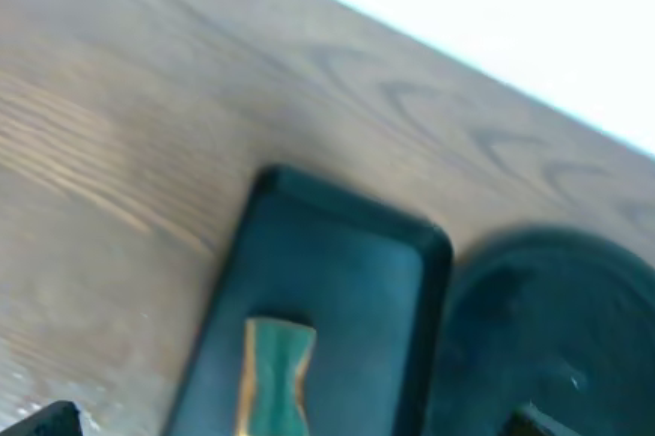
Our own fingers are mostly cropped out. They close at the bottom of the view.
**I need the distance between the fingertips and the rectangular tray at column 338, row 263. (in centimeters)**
34.8cm

